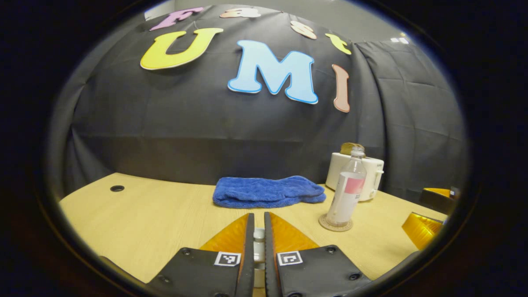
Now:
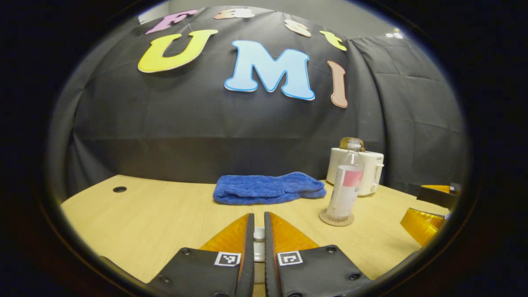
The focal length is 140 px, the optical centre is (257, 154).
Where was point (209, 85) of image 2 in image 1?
[212, 85]
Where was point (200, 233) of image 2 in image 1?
[200, 234]
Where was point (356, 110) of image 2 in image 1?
[357, 115]
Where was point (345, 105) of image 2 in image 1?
[347, 109]
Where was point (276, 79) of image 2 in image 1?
[280, 81]
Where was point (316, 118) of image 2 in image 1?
[318, 122]
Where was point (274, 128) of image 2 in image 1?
[276, 130]
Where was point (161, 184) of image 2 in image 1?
[159, 184]
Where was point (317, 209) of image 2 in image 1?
[317, 214]
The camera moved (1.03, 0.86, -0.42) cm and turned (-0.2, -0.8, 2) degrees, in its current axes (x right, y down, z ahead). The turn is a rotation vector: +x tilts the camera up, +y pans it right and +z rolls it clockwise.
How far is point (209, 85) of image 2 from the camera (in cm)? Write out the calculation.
Same point in image 1: (212, 85)
Lens distortion: too large to triangulate
Estimated depth ≈ 43.7 cm
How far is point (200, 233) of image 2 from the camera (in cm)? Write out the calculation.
Same point in image 1: (200, 234)
Lens distortion: too large to triangulate
Estimated depth ≈ 20.6 cm
